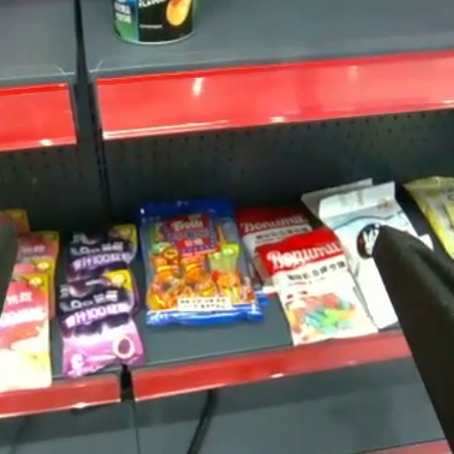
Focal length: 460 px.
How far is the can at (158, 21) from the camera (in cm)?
34.2
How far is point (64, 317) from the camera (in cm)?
65.8
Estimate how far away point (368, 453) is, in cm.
95.9
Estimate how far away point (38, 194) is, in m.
0.738
